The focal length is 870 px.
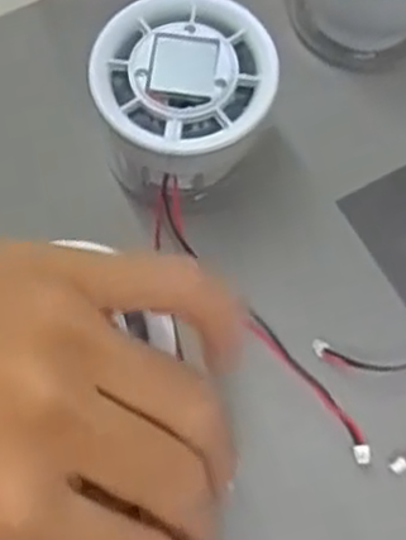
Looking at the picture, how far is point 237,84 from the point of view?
0.880 feet

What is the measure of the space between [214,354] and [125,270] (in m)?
0.029

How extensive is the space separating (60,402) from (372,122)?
0.201m

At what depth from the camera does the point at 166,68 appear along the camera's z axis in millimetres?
266

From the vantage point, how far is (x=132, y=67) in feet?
0.870

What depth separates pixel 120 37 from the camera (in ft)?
0.885

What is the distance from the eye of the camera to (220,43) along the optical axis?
269mm

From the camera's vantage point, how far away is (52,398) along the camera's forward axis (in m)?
0.185

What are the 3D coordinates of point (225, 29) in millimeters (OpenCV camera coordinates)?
(8, -76, 272)

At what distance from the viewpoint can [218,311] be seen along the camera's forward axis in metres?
0.207

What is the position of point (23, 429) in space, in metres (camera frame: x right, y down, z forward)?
(-0.037, 0.032, 0.183)

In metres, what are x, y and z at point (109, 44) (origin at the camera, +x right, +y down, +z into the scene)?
(-0.029, -0.071, 0.268)

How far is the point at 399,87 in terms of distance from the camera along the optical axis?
0.340 metres

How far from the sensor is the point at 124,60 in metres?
0.269

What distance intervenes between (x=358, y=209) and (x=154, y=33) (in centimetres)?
9.5

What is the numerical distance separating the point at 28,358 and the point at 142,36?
0.413 feet
